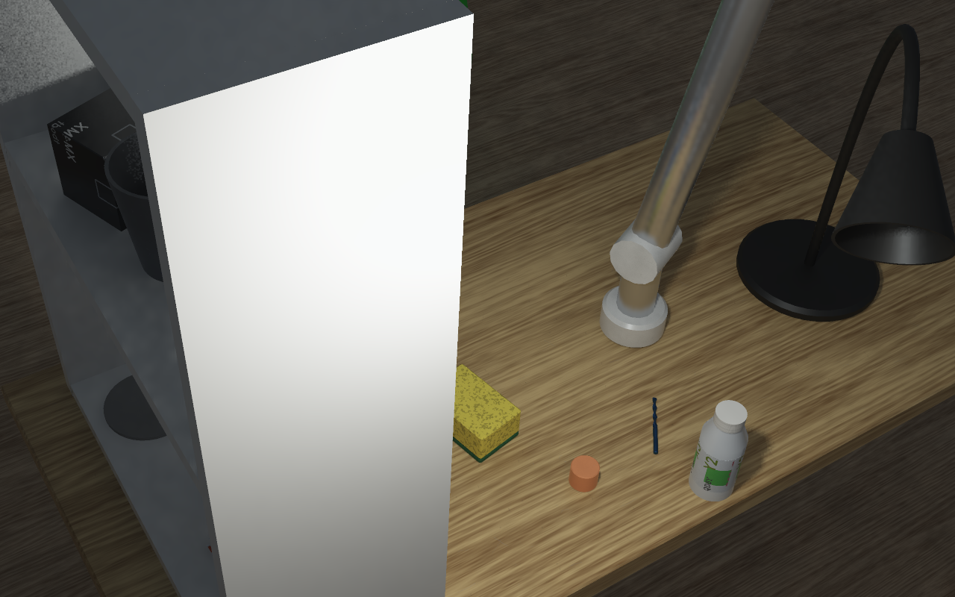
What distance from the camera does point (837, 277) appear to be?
1472 millimetres

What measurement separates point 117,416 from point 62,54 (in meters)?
0.385

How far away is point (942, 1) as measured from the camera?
352.4 cm

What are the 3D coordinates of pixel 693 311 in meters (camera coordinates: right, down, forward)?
(0.245, 0.015, 1.447)

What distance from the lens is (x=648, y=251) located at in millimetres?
1302

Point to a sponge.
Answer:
(482, 416)

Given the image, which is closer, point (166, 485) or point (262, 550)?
point (262, 550)

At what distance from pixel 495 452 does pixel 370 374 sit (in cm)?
47.0

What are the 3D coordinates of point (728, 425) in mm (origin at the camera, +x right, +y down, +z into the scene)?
(234, 119, 1190)

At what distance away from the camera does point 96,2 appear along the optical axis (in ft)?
2.235

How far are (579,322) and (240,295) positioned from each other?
743mm

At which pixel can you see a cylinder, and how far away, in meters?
(584, 473), 1.247 meters

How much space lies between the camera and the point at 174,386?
35.54 inches

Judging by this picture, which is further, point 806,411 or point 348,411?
point 806,411

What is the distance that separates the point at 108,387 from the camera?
1307 millimetres

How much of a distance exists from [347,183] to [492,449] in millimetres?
609

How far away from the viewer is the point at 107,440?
125.8 cm

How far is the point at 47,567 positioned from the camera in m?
2.120

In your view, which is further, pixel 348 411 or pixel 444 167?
pixel 348 411
